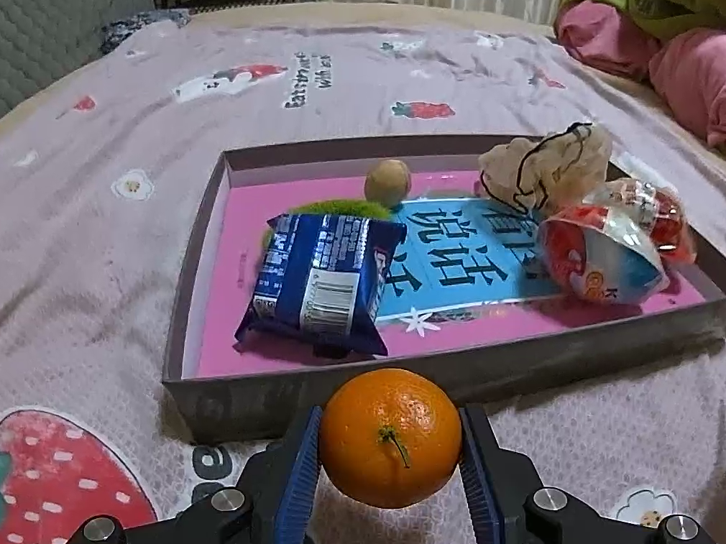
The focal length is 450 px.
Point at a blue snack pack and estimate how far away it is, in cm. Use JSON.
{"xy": [321, 280], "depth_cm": 18.7}
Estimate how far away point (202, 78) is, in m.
0.515
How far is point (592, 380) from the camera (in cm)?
19.3
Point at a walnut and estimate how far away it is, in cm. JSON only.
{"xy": [387, 180], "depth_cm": 28.0}
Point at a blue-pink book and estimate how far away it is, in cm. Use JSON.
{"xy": [460, 253], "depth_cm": 25.9}
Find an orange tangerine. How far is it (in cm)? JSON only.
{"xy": [389, 448], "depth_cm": 10.0}
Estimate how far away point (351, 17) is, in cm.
106.0
